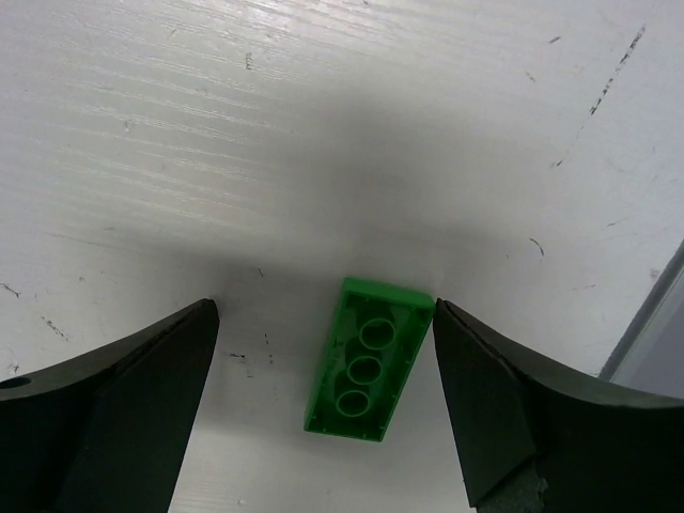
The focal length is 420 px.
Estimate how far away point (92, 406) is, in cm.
7.6
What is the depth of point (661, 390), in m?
0.179
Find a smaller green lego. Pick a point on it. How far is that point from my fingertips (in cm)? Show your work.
Where the fingertips would meet: at (324, 309), depth ≈ 14.9 cm
Smaller green lego: at (381, 323), depth ≈ 14.6 cm
Ahead = object depth - fingertip depth = 14.6 - 14.9 = -0.3 cm
Right of the fingertips ≈ 2.0 cm
Down from the fingertips ≈ 0.4 cm
Total distance = √(ahead² + right² + down²) = √((-0.3)² + 2.0² + 0.4²) = 2.1 cm
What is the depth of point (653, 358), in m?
0.171
